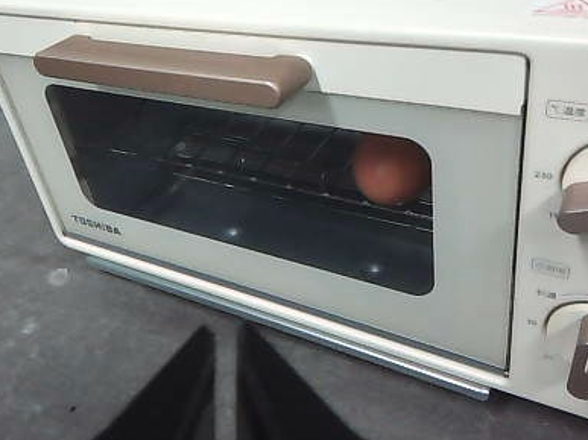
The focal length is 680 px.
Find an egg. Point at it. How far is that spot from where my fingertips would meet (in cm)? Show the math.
Where the fingertips would meet: at (227, 345), depth ~ 12.3 cm
Egg: at (383, 179), depth ~ 29.1 cm
Ahead = object depth - fingertip depth = 29.1 - 12.3 = 16.8 cm
Right of the fingertips ~ 6.8 cm
Down from the fingertips ~ -3.0 cm
Total distance = sqrt(ahead**2 + right**2 + down**2) = sqrt(16.8**2 + 6.8**2 + (-3.0)**2) = 18.4 cm
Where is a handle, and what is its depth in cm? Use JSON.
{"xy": [256, 81], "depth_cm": 25.8}
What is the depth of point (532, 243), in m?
0.26
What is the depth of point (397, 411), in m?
0.35
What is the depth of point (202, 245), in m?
0.39
